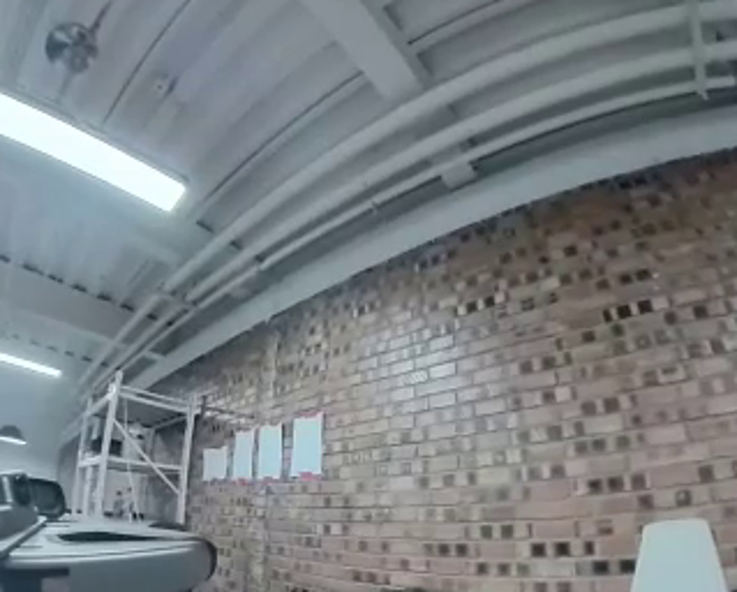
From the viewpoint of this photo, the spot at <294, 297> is 206.5 cm away.
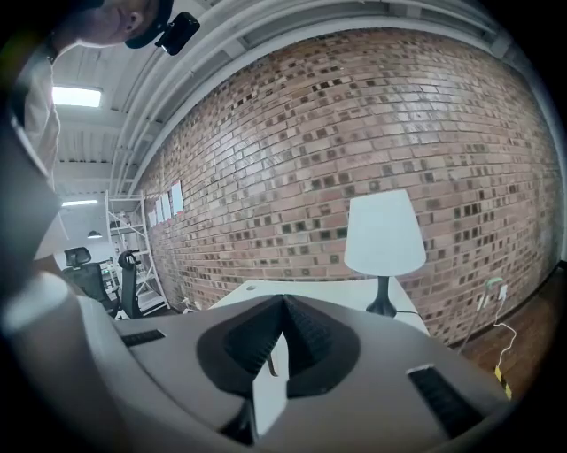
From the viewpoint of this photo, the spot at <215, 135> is 77.0 cm away.
